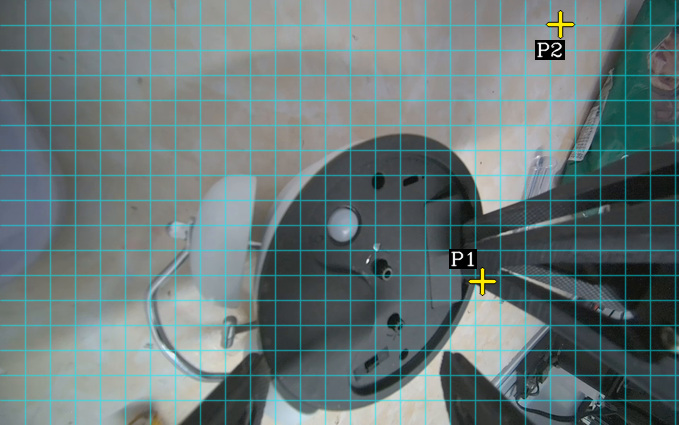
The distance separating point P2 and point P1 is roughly 228 millimeters.
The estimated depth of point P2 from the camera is 191 millimeters.
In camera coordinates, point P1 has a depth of 98 millimeters.
